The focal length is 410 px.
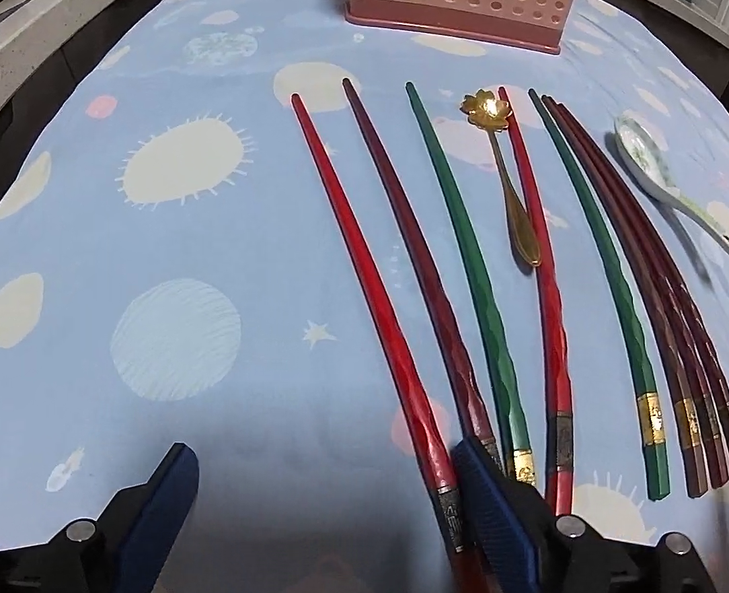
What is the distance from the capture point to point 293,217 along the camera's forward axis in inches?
6.25

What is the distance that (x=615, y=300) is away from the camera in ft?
0.494

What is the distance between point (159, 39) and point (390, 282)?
10.82 inches

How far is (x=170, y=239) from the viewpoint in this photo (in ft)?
0.492

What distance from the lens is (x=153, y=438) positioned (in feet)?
0.362

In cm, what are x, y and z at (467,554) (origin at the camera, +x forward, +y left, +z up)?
(9.9, -3.1, -7.2)

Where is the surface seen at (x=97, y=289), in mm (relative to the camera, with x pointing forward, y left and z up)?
(136, 103, 5)

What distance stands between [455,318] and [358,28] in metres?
0.245

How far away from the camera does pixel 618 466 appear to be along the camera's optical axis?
0.115 metres

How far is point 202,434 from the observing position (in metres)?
0.113

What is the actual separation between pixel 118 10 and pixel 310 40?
0.912 ft

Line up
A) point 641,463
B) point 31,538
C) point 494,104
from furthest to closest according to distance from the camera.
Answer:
point 494,104 → point 641,463 → point 31,538

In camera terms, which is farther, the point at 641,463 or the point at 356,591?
the point at 641,463

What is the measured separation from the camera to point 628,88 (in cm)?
27.2

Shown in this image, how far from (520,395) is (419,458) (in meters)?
0.041

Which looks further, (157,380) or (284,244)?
(284,244)

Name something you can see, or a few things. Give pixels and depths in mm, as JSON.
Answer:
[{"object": "blue spotted tablecloth", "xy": [187, 220], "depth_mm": 156}, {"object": "small gold flower-bowl spoon", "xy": [506, 180], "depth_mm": 181}]

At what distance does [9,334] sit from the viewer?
122 millimetres
